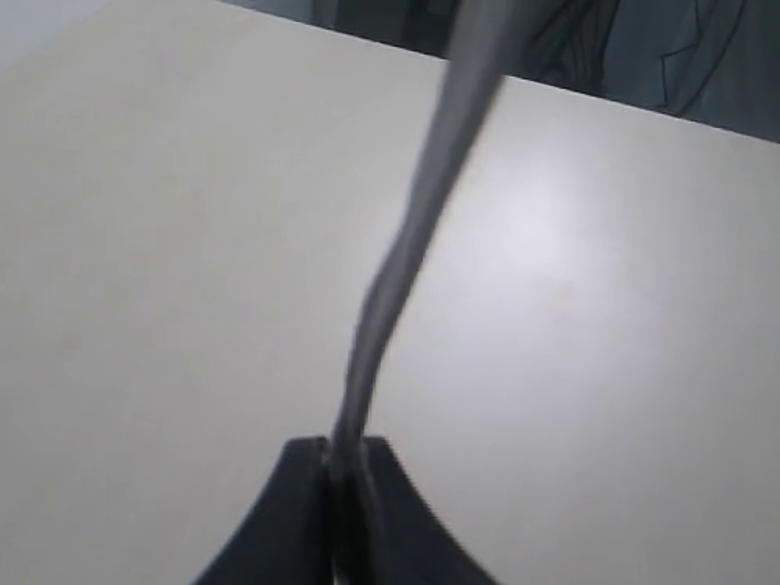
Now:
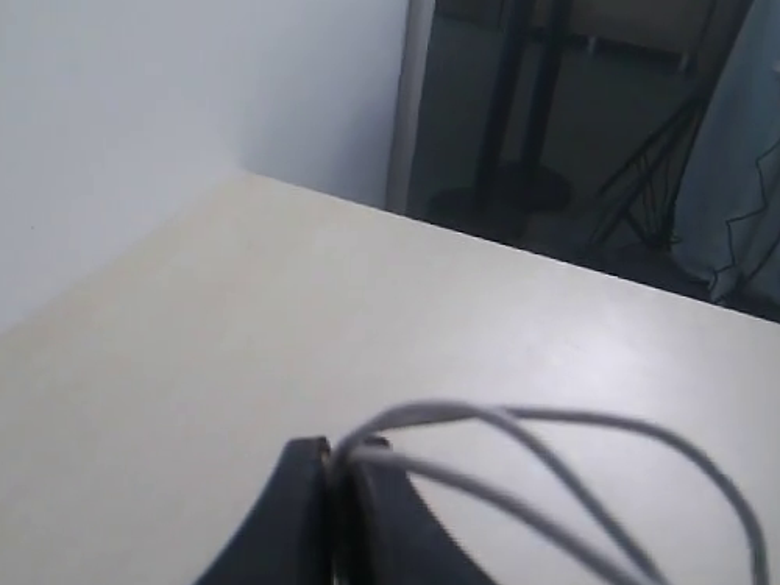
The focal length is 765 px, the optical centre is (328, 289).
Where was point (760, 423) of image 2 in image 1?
[710, 224]
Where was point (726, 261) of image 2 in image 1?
[658, 99]
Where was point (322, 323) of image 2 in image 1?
[245, 140]
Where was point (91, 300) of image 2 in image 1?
out of view
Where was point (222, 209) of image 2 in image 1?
[124, 24]
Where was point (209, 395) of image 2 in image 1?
[120, 216]
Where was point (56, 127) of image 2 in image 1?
out of view
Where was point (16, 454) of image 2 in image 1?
out of view
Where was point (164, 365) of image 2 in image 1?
[65, 186]
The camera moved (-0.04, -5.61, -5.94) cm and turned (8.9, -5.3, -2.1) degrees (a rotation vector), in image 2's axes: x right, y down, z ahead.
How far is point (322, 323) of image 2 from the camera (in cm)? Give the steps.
Same point in image 1: (245, 140)
Lens distortion: small
Corrected for the turn = (245, 140) rotated by (-8.9, 5.3, 2.1) degrees = (320, 260)
Disparity in y = 260 - 323 = -63 px
Pixels from centre = 260 - 289 = -29 px
Depth = (focal length * move down - pixels from centre * move ahead) / disparity = (765 * (-5.61) - (-29) * (-5.94)) / (-63) = (-4291.65 - 172.26) / (-63) = -4463.91 / (-63) = 70.9 cm
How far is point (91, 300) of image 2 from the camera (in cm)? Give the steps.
Same point in image 1: out of view, so can't triangulate
Depth by eye: about 71.2 cm
